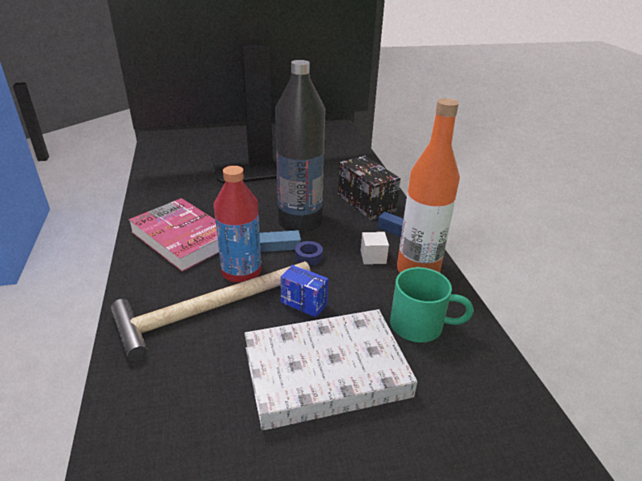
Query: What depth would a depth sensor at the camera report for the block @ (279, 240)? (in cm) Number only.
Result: 88.7
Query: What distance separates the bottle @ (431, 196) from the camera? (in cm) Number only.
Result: 74.1
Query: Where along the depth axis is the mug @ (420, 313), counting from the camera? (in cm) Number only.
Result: 68.8
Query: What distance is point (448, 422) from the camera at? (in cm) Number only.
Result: 60.8
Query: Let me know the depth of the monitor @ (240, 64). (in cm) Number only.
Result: 104.3
